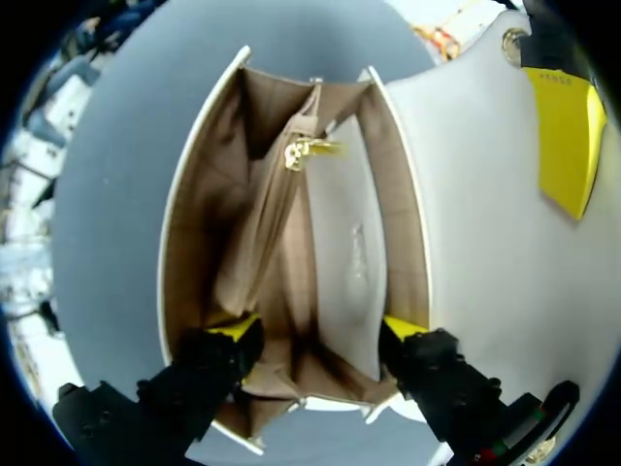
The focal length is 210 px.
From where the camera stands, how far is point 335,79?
205 mm

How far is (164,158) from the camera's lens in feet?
0.47

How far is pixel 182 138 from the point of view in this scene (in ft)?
0.49

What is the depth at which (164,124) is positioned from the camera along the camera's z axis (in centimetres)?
14.2

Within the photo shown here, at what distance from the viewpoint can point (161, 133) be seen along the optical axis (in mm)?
142

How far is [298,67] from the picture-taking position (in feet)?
0.62

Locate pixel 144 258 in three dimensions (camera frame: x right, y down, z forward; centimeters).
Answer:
(-16.0, 1.5, 13.6)

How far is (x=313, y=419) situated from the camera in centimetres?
17.7

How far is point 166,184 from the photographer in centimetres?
14.5

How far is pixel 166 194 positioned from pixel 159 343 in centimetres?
14.1

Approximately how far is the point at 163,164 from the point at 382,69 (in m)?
0.33

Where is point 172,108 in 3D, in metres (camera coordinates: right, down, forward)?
(-0.160, -0.144, 0.144)

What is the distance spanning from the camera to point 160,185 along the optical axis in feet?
0.47

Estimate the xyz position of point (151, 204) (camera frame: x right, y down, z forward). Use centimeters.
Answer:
(-15.5, -3.4, 14.0)
